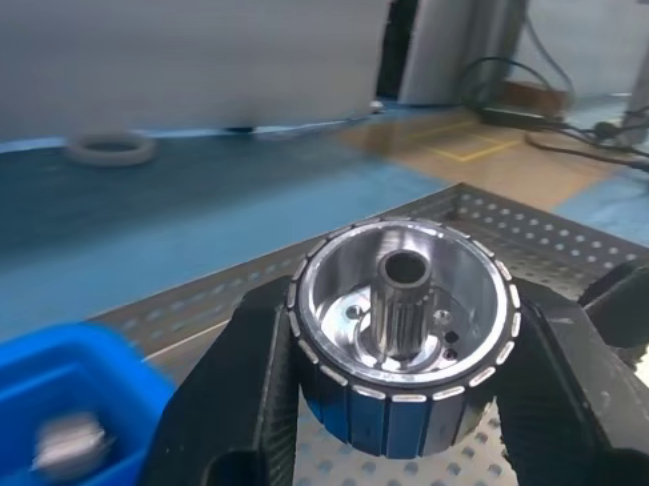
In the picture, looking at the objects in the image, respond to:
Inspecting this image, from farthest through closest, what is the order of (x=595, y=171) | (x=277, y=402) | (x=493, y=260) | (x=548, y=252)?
1. (x=595, y=171)
2. (x=548, y=252)
3. (x=493, y=260)
4. (x=277, y=402)

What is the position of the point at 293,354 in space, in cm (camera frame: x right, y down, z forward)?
(-0.5, 1.8, 8.4)

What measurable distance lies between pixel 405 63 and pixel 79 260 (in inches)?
30.70

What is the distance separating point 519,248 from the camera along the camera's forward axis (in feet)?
1.634

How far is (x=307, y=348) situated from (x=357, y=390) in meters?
0.011

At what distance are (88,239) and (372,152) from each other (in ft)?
1.381

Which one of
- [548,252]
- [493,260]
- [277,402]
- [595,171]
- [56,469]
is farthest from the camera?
[595,171]

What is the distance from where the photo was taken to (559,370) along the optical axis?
69mm

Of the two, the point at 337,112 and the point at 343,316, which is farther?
the point at 337,112

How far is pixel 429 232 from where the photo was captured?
9.7 cm

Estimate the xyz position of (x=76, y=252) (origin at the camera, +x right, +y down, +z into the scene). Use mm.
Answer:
(-192, 7, 406)

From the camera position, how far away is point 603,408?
0.209 ft

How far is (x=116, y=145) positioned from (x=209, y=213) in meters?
0.202

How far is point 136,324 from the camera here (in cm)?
28.8

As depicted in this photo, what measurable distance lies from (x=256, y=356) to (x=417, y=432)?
2.8cm

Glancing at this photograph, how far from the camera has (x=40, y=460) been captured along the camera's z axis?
0.680 ft

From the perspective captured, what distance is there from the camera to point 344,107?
86.1 centimetres

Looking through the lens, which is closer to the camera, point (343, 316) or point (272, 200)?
point (343, 316)

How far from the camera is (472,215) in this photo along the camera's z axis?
53.9cm

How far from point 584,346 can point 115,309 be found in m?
0.251

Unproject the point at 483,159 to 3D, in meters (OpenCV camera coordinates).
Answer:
(0.232, -0.124, 0.765)

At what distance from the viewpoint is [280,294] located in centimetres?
9.2

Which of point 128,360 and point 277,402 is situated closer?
point 277,402
